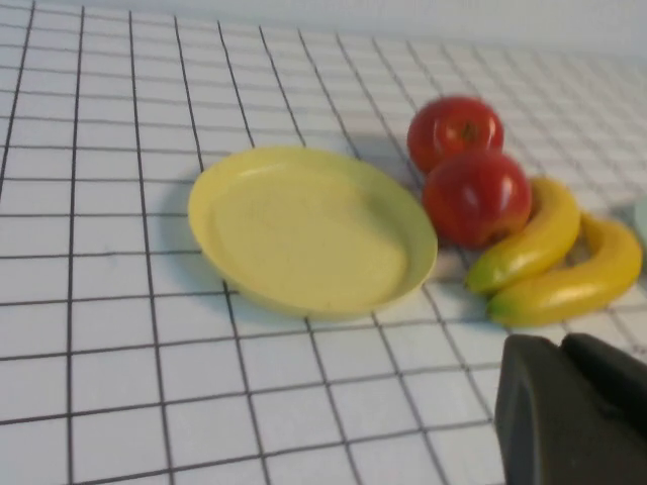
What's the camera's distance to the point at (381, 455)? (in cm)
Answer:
34.4 cm
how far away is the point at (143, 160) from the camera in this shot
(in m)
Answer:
0.489 m
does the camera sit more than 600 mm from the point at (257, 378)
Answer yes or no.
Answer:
no
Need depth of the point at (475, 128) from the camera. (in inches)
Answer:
20.3 in
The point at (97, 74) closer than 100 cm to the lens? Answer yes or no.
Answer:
yes
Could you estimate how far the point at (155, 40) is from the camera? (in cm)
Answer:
63.2 cm
